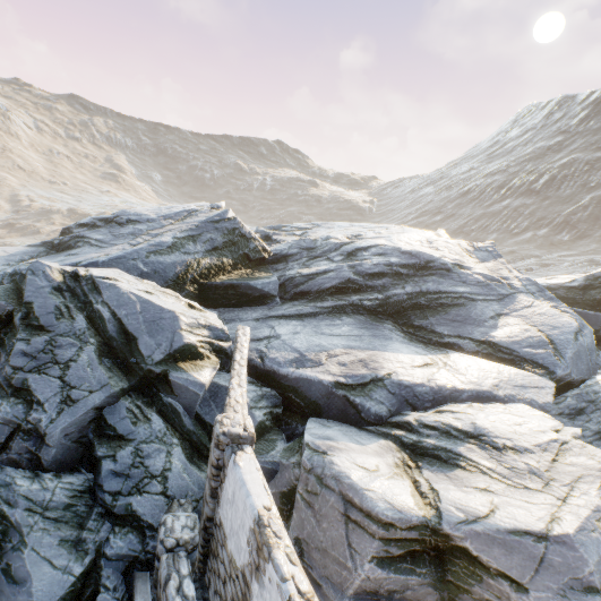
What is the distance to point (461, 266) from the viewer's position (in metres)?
17.7

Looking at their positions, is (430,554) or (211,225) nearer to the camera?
(430,554)

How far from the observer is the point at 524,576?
20.0 feet

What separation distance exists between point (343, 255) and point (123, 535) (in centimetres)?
1362

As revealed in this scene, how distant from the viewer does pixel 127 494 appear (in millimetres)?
7358

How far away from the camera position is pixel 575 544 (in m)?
6.22

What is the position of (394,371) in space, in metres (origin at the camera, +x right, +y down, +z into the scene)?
(2.81, 2.15, 11.29)

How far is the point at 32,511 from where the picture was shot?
21.8ft

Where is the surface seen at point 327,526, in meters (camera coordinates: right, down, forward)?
(0.51, 4.49, 7.41)

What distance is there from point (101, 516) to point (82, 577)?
3.18 feet

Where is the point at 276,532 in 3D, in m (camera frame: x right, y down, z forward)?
(-0.35, 3.21, 5.12)

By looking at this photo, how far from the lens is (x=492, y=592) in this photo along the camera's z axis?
6261mm

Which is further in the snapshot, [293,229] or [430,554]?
[293,229]

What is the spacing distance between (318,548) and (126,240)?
13.0 meters

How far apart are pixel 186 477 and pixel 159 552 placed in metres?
1.64

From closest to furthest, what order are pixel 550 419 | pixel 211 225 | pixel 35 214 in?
pixel 550 419 → pixel 211 225 → pixel 35 214

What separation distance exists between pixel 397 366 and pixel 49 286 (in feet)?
33.5

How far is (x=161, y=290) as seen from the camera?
1135cm

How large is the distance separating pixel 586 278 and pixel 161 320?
74.1 feet

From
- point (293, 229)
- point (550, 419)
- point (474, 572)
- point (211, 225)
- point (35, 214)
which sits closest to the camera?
point (474, 572)

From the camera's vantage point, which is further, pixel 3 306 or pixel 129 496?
pixel 3 306

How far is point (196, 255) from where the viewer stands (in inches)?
562

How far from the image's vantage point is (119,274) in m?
11.3
